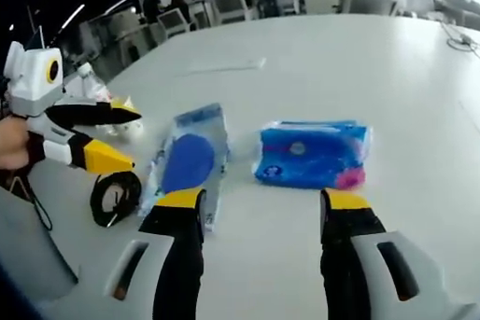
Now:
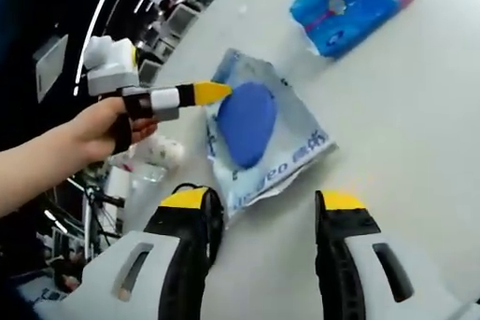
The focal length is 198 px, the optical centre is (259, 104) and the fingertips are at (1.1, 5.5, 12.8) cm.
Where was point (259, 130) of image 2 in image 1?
[187, 179]
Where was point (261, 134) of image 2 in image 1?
[186, 183]
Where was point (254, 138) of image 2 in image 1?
[180, 181]
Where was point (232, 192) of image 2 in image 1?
[149, 201]
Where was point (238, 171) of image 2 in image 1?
[160, 191]
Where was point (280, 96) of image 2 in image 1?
[214, 173]
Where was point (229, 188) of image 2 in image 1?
[149, 197]
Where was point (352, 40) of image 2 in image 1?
[281, 182]
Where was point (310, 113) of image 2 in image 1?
[216, 202]
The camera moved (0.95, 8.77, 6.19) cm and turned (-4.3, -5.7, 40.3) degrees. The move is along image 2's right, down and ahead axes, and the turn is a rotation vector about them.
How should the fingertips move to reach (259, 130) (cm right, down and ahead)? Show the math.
In image 1: (187, 179)
Lens distortion: too large to triangulate
Estimated depth ≈ 18.6 cm
Right of the camera = (x - centre x) * depth / focal length = (259 - 259) * 18.6 / 198 = 0.0 cm
Down from the camera = (y - centre y) * depth / focal length = (130 - 104) * 18.6 / 198 = 2.4 cm
Offset = (right, down, depth) - fingertips = (0.0, 2.4, 18.6) - (1.1, 5.5, 12.8) = (-1.1, -3.1, 5.8) cm
Between the fingers? no
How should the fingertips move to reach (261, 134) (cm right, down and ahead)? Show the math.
In image 1: (186, 183)
Lens distortion: too large to triangulate
Estimated depth ≈ 18.1 cm
Right of the camera = (x - centre x) * depth / focal length = (261 - 259) * 18.1 / 198 = 0.2 cm
Down from the camera = (y - centre y) * depth / focal length = (134 - 104) * 18.1 / 198 = 2.7 cm
Offset = (right, down, depth) - fingertips = (0.2, 2.7, 18.1) - (1.1, 5.5, 12.8) = (-0.9, -2.8, 5.3) cm
Between the fingers? no
